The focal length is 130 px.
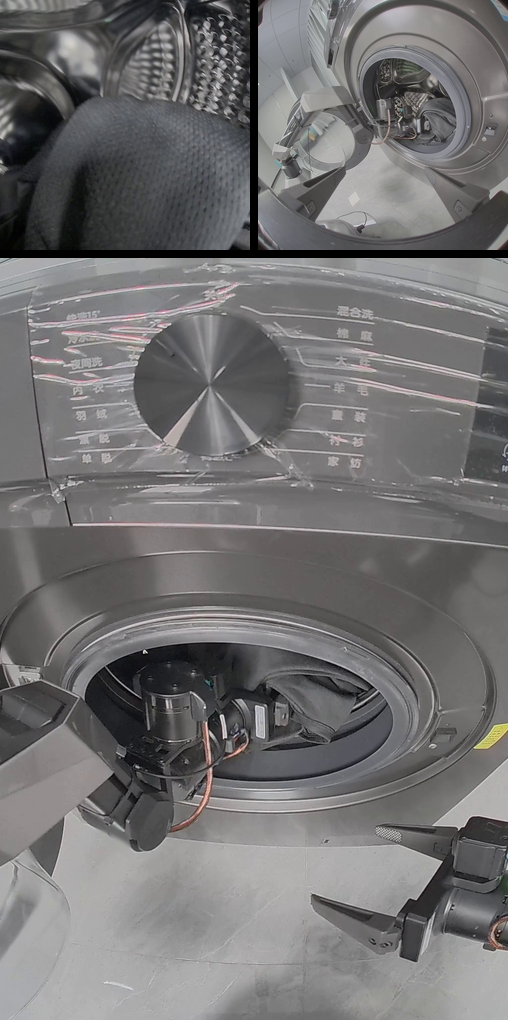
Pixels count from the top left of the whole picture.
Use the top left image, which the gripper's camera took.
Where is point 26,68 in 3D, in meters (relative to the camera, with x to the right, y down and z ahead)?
(-0.120, -0.076, 0.129)

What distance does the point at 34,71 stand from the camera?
13.4 centimetres

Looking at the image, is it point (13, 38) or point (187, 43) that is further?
point (187, 43)

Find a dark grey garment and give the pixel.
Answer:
(146, 188)

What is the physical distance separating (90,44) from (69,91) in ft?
0.226

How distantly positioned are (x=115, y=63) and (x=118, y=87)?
35mm

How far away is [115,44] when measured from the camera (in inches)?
6.71

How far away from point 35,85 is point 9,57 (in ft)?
0.175

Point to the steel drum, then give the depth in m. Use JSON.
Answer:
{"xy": [11, 47], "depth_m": 0.112}

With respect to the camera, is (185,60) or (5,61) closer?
(5,61)

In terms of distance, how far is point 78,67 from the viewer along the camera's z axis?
15.3 centimetres

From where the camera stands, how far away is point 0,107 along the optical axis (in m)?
0.135

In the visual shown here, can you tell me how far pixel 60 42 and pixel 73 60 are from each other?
0.029 meters

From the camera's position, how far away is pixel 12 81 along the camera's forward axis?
0.128 metres

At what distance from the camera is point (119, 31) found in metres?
0.167

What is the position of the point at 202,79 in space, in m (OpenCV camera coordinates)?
(0.143, -0.086, 0.223)

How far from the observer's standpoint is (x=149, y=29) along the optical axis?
0.647 feet

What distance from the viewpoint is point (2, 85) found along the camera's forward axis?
0.124 m
